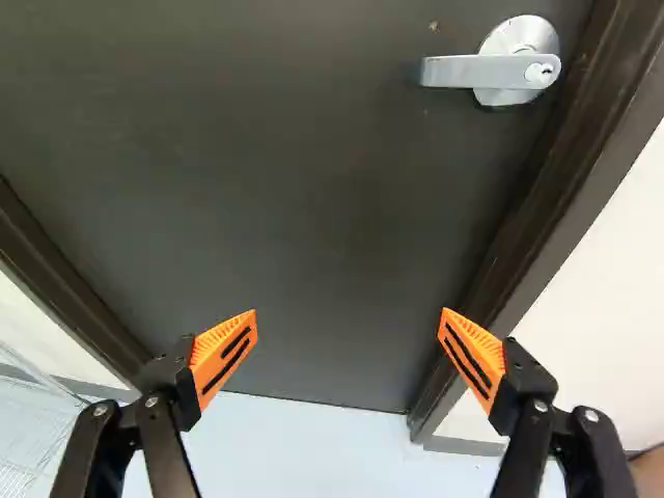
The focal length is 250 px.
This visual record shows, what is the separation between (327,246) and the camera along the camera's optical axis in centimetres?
45.3

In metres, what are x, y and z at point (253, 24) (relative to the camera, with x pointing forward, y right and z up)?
(0.273, -0.098, 0.265)

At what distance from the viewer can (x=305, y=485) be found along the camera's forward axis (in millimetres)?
706

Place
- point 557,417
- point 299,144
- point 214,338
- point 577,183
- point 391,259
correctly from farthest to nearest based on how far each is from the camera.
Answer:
point 391,259 > point 299,144 > point 577,183 > point 214,338 > point 557,417

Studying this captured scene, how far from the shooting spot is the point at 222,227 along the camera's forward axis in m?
0.457

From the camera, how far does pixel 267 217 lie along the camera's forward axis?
430 mm

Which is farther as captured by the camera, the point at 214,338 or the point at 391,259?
the point at 391,259

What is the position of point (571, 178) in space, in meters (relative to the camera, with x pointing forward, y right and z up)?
(0.264, 0.250, 0.088)

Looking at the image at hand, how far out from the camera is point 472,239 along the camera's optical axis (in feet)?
1.333

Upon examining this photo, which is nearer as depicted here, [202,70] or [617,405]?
[202,70]

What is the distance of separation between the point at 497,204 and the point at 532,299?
149mm

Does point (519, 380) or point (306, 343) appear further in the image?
point (306, 343)

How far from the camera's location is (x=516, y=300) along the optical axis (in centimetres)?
36.9

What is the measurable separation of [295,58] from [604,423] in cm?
39.2

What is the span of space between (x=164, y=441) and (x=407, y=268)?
0.422m

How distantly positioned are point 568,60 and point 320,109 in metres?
0.277

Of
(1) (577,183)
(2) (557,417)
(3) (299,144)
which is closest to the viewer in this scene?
(2) (557,417)

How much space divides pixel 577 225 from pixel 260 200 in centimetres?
43.1

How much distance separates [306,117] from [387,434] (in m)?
0.934

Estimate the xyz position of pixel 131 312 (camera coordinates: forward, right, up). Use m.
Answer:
(0.676, -0.579, -0.146)

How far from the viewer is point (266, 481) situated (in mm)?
707

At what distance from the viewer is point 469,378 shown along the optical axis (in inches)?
5.60

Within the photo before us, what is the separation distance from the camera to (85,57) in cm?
31.1
